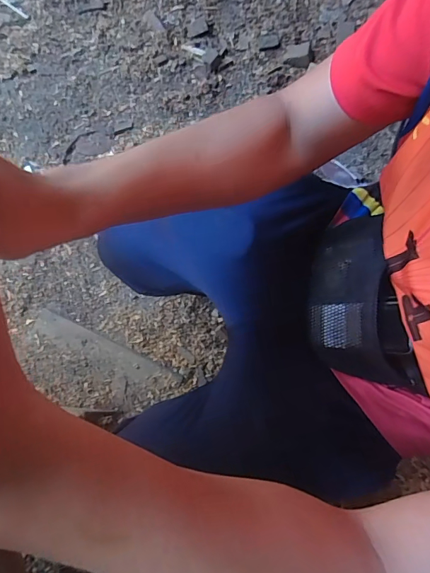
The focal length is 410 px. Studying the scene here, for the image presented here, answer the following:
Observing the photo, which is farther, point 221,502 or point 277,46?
point 277,46

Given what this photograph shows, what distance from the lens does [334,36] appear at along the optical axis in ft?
3.595

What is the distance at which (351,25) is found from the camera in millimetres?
1109

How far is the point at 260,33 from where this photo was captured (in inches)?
41.76

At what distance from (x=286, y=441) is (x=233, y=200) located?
0.250 m

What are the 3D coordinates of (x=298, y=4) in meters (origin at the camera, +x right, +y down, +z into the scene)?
(0.223, -0.758, 1.113)

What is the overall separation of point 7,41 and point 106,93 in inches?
11.48

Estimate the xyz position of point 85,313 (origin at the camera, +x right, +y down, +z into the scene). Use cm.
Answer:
(-26.5, 5.4, 85.1)

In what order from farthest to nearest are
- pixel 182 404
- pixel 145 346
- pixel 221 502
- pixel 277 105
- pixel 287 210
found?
pixel 145 346 → pixel 287 210 → pixel 182 404 → pixel 277 105 → pixel 221 502

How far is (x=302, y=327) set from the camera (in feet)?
1.644

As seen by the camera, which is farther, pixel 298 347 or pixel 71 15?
pixel 71 15

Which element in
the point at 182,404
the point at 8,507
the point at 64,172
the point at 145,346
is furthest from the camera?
the point at 145,346

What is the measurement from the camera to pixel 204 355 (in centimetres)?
83.8

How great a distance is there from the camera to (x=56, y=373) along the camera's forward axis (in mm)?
800

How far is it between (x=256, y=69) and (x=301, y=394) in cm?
88.2

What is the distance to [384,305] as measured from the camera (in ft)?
1.445

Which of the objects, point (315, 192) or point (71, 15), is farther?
point (71, 15)

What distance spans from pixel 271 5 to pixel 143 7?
33.4 centimetres

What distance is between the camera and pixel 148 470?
187mm

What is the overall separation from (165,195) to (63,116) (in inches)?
30.47

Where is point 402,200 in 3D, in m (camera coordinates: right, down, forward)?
(0.147, -0.067, 0.325)

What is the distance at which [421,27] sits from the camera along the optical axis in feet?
0.864

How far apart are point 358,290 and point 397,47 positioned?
0.253 m
